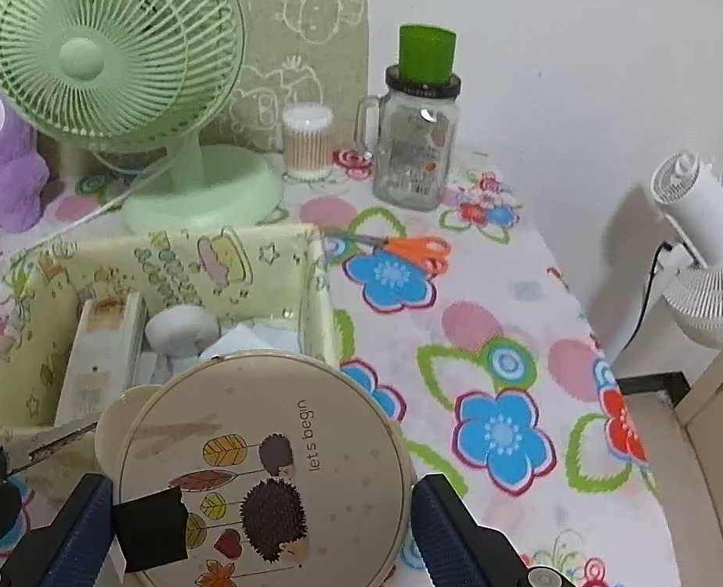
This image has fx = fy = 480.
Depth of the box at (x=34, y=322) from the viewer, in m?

roughly 0.256 m

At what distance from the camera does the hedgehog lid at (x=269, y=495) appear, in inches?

roughly 4.1 in

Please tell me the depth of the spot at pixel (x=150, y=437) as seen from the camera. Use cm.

roughly 10.7 cm

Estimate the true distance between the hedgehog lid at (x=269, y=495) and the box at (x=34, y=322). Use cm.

roughly 24.2 cm

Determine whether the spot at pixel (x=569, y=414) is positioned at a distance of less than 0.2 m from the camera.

no

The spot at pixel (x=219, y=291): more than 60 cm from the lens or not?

no

